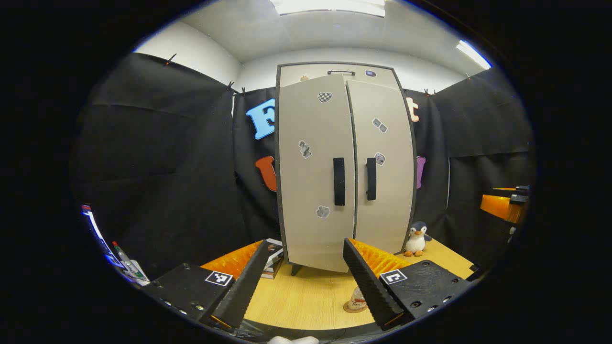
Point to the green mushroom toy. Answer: green mushroom toy not visible
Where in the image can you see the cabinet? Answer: (344, 162)
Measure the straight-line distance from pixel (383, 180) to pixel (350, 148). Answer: 167 mm
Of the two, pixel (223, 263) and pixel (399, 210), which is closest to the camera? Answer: pixel (223, 263)
